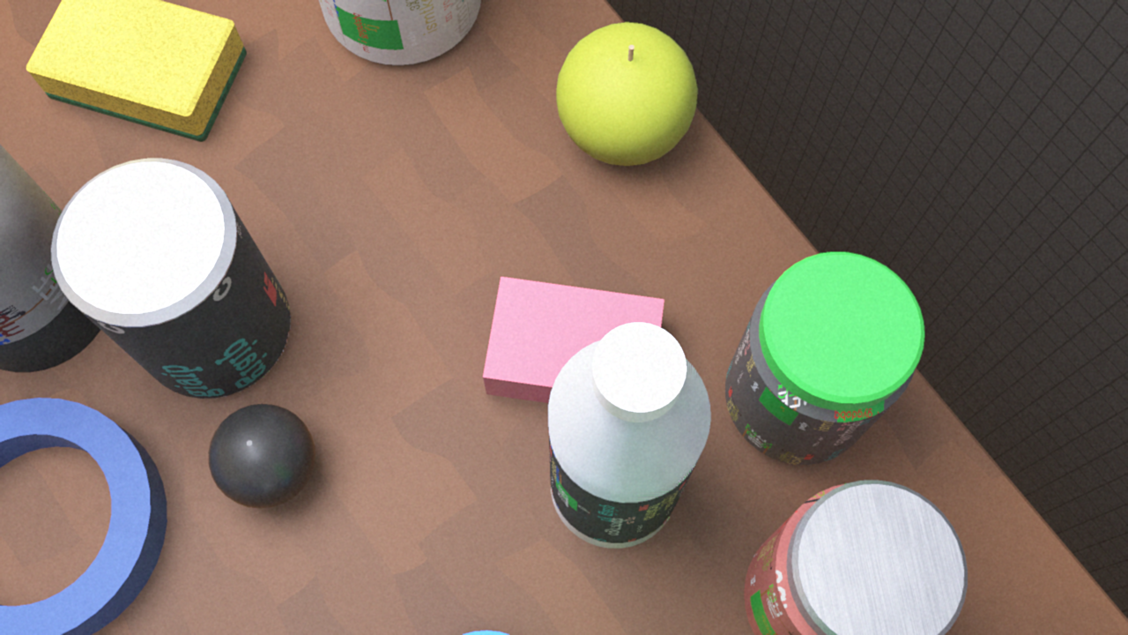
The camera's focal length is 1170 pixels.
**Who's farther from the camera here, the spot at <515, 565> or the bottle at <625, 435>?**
The spot at <515, 565>

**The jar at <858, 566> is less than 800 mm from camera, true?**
Yes

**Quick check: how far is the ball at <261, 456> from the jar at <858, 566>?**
Around 251 mm

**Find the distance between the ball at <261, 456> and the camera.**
Around 501 mm

